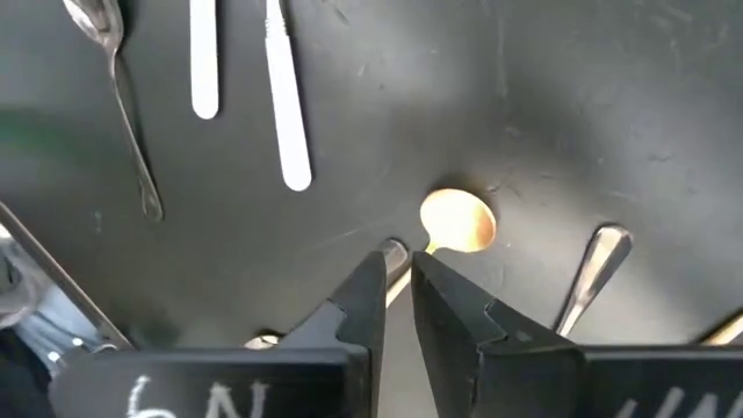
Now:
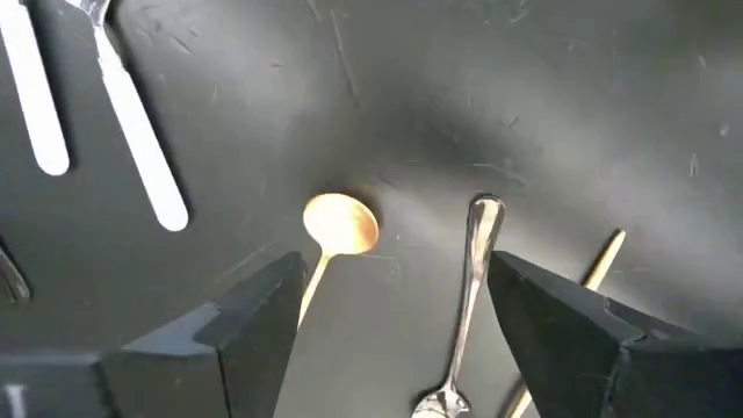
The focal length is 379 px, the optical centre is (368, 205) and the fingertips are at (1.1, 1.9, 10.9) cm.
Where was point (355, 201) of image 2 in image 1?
[481, 203]
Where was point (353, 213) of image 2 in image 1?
[476, 214]
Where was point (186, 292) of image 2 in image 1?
[291, 248]
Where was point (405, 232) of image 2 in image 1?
[518, 242]
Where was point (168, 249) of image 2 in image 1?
[285, 206]
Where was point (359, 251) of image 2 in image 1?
[468, 250]
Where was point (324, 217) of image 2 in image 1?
[443, 212]
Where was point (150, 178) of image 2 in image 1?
[285, 138]
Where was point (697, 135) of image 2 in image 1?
out of view
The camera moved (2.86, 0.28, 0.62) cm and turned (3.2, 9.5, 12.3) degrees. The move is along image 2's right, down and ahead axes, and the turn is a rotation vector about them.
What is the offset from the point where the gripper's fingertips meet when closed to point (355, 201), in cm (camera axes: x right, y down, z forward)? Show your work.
Same point in image 1: (481, 203)
Lens distortion: small
With the camera's turn undone = (481, 203) rotated by (-3.2, -9.5, -12.3) degrees = (415, 207)
Disparity in x = 415 - 355 = 60 px
Pixels from centre = 415 - 368 = 47 px
Depth = (focal length * move right - pixels from centre * move ahead) / disparity = (379 * 2.86 - 47 * 0.62) / 60 = (1083.94 - 29.14) / 60 = 1054.8 / 60 = 17.6 cm
Right of the camera = (x - centre x) * depth / focal length = (355 - 368) * 17.6 / 379 = -0.6 cm
Down from the camera = (y - centre y) * depth / focal length = (201 - 205) * 17.6 / 379 = -0.2 cm
Offset = (right, down, depth) - fingertips = (-0.6, -0.2, 17.6) - (1.1, 1.9, 10.9) = (-1.7, -2.1, 6.7) cm
Between the fingers? no
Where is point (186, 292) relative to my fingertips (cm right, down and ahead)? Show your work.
Same point in image 1: (291, 248)
Lens distortion: small
With the camera's turn undone = (291, 248) rotated by (-3.2, -9.5, -12.3) degrees = (236, 295)
Disparity in x = 236 - 186 = 50 px
Pixels from centre = 236 - 368 = -132 px
Depth = (focal length * move right - pixels from centre * move ahead) / disparity = (379 * 2.86 - (-132) * 0.62) / 50 = (1083.94 - (-81.84)) / 50 = 1165.78 / 50 = 23.3 cm
Right of the camera ~ -11.3 cm
Down from the camera ~ 5.4 cm
Offset = (right, down, depth) - fingertips = (-11.3, 5.4, 23.3) - (1.1, 1.9, 10.9) = (-12.4, 3.5, 12.4) cm
Between the fingers? no
